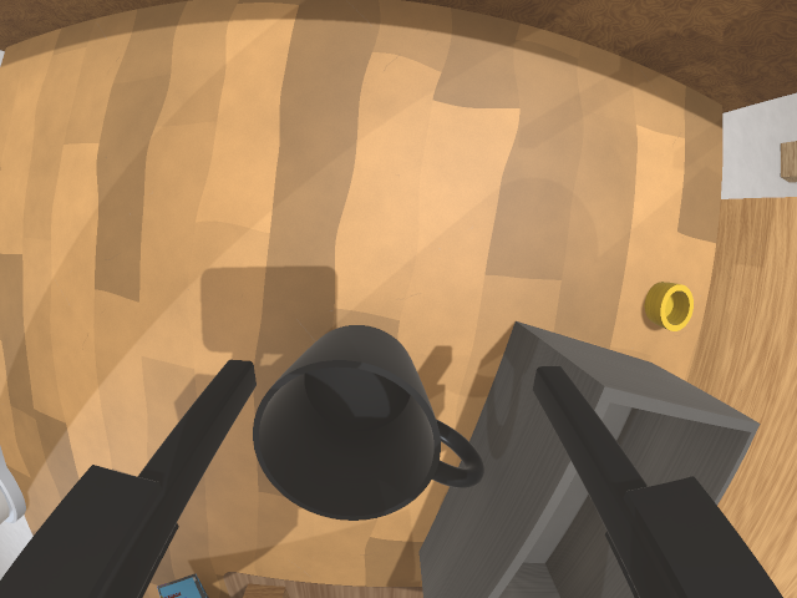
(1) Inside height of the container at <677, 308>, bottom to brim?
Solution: 1.7 cm.
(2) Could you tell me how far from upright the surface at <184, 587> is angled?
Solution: 0°.
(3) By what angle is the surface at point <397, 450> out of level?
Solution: 86°.
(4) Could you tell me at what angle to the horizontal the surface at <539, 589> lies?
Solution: 90°.
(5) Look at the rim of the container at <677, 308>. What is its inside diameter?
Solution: 2.3 cm.
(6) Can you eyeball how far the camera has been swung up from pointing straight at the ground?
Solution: 10°.
